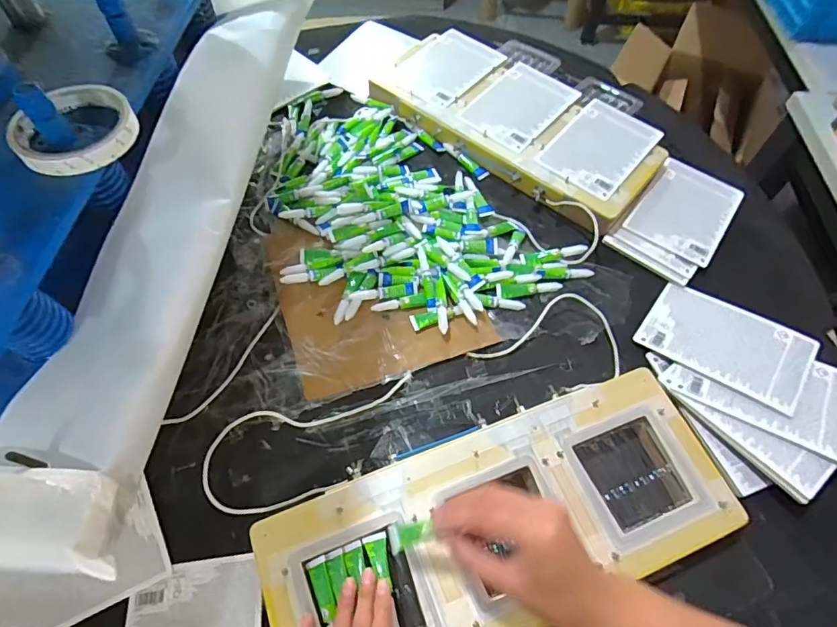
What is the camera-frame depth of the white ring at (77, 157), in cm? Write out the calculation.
Edge pixels: (5, 132), (139, 131)
Physical size across the line of sight ≈ 10.7 cm
Size in pixels = √((139 - 5)² + (132 - 131)²) = 134 px
Focal length ≈ 490 px
Depth = focal length · physical size / size in pixels = 490 · 10.7 / 134 = 39.1 cm
